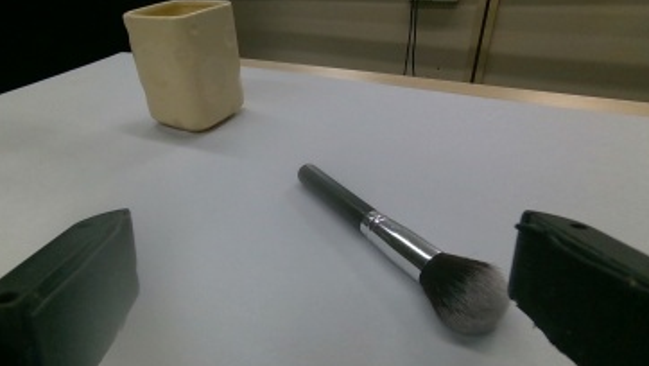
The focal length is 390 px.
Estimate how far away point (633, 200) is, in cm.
25.4
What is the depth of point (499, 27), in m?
1.288
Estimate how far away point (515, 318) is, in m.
0.187
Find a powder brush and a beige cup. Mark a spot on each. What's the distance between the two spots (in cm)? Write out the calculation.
Powder brush: at (395, 243), depth ≈ 21.7 cm
Beige cup: at (183, 63), depth ≈ 34.1 cm
Difference in the image plane ≈ 20.7 cm
Depth difference = 34.1 − 21.7 = 12.4 cm
Distance = √(difference in the image plane² + depth difference²) = √(20.7² + 12.4²) = 24.1 cm
